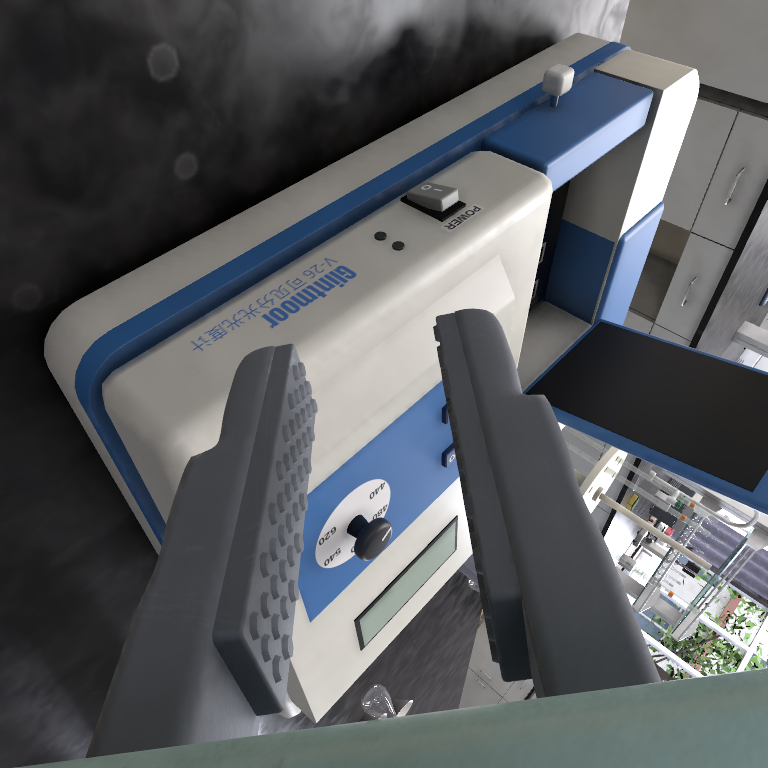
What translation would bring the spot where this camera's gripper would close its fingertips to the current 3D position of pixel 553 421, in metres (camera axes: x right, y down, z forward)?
(0.024, 0.018, -0.050)

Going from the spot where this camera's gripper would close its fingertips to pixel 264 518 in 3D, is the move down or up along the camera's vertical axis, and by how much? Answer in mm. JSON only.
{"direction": "down", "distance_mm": 30}

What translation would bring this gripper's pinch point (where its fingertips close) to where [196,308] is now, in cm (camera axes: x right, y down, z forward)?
(-10.2, -2.9, 22.8)

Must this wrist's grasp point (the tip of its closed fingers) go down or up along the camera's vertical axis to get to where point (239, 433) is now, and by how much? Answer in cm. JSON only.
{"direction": "down", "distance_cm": 2.1}

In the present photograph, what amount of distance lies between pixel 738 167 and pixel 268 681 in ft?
7.23

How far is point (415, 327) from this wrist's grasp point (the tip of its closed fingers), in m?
0.27

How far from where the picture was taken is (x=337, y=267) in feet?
1.25

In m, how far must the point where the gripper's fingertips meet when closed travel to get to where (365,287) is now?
0.24

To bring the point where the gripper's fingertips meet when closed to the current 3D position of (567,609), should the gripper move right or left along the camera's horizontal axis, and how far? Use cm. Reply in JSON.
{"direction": "right", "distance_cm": 2.0}

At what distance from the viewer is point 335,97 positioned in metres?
0.45

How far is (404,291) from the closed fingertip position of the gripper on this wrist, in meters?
0.25

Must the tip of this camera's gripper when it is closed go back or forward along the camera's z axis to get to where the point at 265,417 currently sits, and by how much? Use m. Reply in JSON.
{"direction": "back", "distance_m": 0.036}

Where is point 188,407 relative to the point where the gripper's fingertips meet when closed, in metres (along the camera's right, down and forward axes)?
(-0.092, 0.025, 0.179)

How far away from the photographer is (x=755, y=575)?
6976mm

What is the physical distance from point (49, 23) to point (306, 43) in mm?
159

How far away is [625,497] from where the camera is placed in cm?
311.6

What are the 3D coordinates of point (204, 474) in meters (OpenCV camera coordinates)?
(-0.025, 0.012, 0.089)

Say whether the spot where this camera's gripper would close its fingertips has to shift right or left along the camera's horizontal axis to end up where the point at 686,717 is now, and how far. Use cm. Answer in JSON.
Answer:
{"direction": "right", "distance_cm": 2.0}

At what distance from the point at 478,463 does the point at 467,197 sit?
0.38 m

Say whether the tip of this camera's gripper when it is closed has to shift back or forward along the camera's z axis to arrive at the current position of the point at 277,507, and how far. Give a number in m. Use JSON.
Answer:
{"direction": "back", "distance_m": 0.049}
